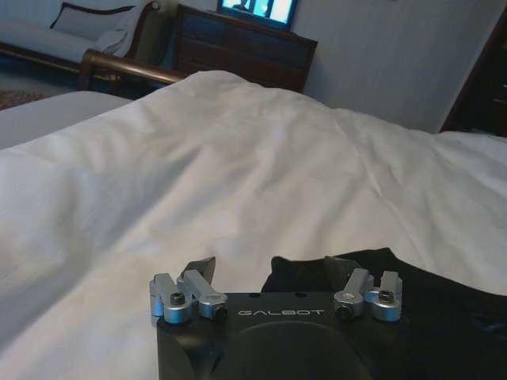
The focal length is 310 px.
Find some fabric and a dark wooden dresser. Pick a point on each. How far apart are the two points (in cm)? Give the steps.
Fabric: at (231, 169), depth ~ 43.4 cm
Dark wooden dresser: at (270, 57), depth ~ 257.4 cm
Difference in the image plane ~ 110.8 cm
Depth difference = 257.4 - 43.4 = 214.0 cm
Distance = sqrt(difference in the image plane**2 + depth difference**2) = sqrt(110.8**2 + 214.0**2) = 241.0 cm
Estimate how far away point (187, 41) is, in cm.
254.8
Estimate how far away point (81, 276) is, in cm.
24.1
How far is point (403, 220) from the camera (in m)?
0.416
